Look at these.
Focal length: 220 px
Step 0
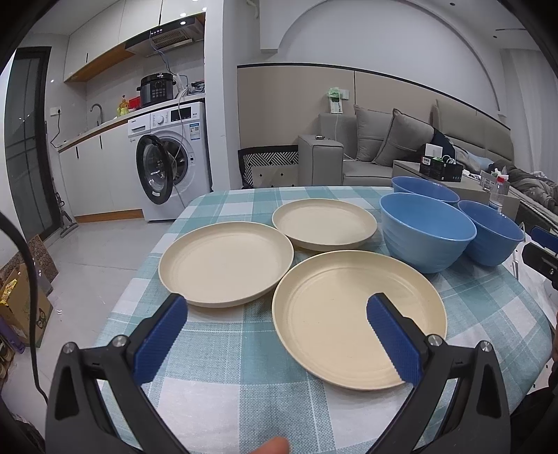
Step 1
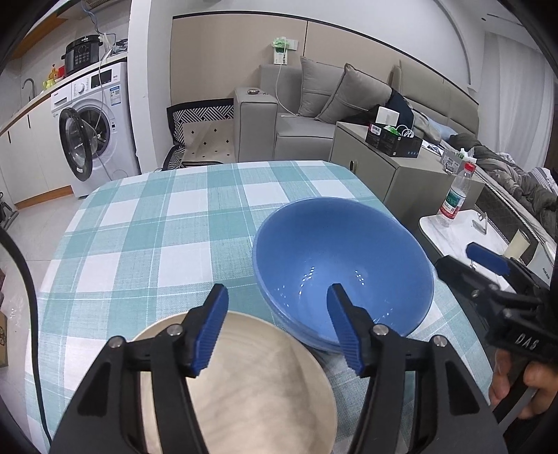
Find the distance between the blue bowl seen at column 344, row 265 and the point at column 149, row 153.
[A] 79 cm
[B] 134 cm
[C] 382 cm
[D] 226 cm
[B]
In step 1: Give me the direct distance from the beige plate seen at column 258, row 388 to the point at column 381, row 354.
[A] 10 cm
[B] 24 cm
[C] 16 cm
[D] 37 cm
[C]
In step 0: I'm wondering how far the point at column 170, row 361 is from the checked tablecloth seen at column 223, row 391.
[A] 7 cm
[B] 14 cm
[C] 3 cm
[A]
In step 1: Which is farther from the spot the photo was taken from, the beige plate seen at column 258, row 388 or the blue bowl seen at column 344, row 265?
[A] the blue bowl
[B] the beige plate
[A]
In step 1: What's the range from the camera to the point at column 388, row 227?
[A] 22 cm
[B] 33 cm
[A]
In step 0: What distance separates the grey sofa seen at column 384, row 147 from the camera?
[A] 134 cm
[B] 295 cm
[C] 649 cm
[A]
